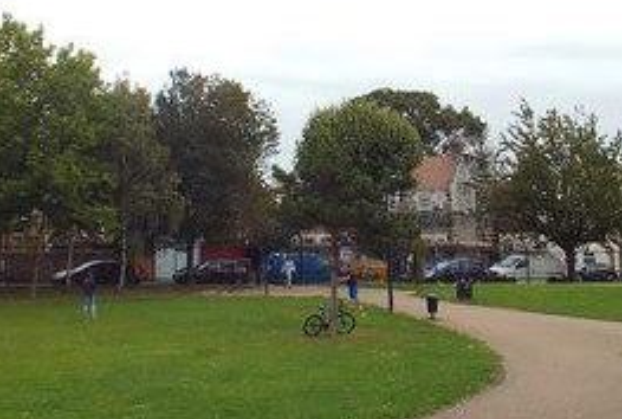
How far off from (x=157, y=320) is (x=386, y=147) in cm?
858

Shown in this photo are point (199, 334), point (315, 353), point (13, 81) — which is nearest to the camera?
point (315, 353)

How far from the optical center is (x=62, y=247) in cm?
6153

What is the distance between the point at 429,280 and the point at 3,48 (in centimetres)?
2817

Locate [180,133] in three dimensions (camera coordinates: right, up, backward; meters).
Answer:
(-6.62, 3.85, -58.69)

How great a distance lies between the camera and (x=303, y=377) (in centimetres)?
1908

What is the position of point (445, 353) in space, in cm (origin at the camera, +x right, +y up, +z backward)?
(266, -285, -2317)

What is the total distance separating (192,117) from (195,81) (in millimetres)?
2146

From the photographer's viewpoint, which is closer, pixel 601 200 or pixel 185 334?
pixel 185 334

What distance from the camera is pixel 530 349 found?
24567 millimetres

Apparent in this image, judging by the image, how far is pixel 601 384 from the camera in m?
18.6

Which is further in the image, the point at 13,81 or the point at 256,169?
the point at 256,169

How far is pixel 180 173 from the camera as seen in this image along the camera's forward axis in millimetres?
58479

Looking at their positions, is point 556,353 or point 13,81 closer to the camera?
point 556,353

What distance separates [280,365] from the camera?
68.6 feet

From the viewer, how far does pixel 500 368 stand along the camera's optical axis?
20872mm

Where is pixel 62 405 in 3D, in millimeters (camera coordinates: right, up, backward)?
(-3443, -2716, -16080)

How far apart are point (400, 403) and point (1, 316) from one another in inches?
882

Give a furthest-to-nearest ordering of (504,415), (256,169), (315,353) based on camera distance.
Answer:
(256,169)
(315,353)
(504,415)

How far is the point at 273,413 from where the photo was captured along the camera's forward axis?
49.8 ft

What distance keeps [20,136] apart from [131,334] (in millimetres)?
17928

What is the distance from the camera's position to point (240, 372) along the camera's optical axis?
19.7 m

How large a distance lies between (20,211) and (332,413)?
30883 millimetres
